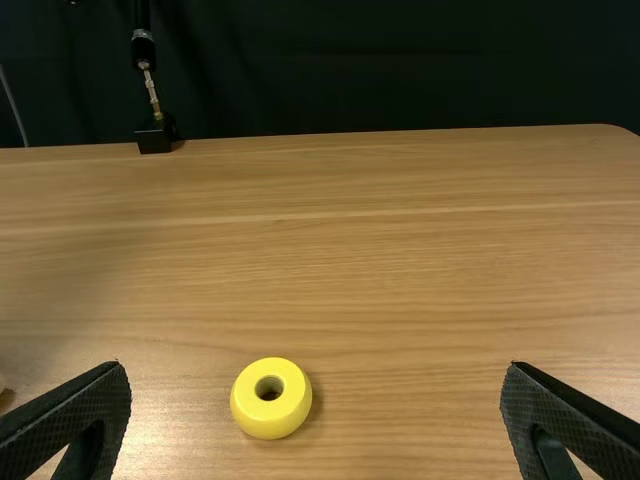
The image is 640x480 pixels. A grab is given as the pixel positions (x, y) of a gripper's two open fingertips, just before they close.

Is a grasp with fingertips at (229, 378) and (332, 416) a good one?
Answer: Yes

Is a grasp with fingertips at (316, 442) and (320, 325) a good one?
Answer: No

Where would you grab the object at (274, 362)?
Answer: [[216, 419], [328, 391]]

